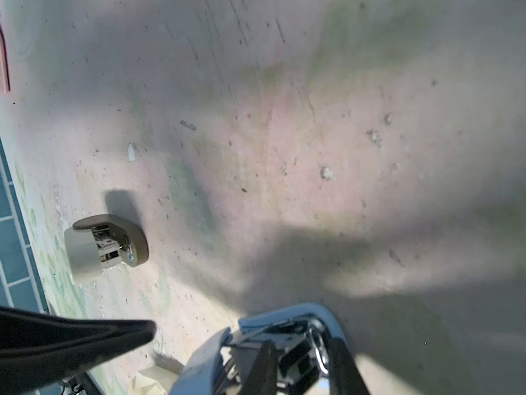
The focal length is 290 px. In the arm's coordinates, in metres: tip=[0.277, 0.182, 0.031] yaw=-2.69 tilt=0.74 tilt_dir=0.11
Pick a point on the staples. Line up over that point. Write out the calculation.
Staples: at (187, 125)
Spot straight below the gripper: (305, 346)
Gap right in the picture: about -0.078 m
Gap up in the picture: about 0.066 m
Picture right, in the arm's axes = (cos(yaw), sin(yaw)) = (cos(-2.69), sin(-2.69)) = (-0.900, -0.436)
Picture up, in the arm's axes = (-sin(yaw), cos(yaw)) = (0.436, -0.900)
Move = gap right * picture right + gap up * picture up = -0.078 * (-0.900, -0.436) + 0.066 * (0.436, -0.900) = (0.099, -0.025) m
Target = tip + move = (0.277, 0.182) + (0.099, -0.025) = (0.376, 0.157) m
Length of the move = sqrt(0.099^2 + (-0.025)^2) = 0.102 m
Lined up before moving (within 0.02 m)? 0.102 >= 0.02, so no
